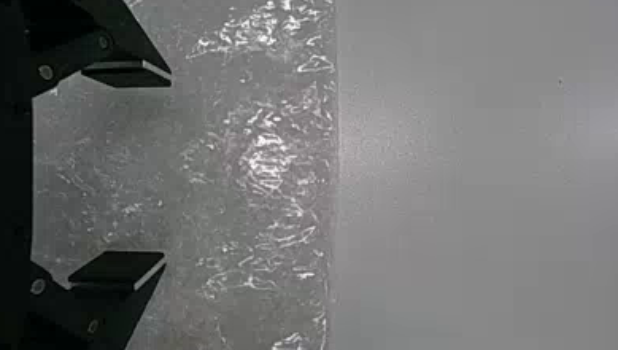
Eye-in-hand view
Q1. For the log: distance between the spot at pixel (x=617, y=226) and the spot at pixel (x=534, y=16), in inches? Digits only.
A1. 5.5

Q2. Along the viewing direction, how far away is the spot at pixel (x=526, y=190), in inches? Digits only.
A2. 7.7

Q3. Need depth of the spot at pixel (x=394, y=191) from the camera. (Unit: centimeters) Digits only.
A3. 19.7

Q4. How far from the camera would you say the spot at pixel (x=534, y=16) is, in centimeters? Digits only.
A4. 21.6

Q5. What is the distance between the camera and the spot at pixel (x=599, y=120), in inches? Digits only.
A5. 8.1

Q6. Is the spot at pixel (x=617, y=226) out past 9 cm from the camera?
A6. Yes.

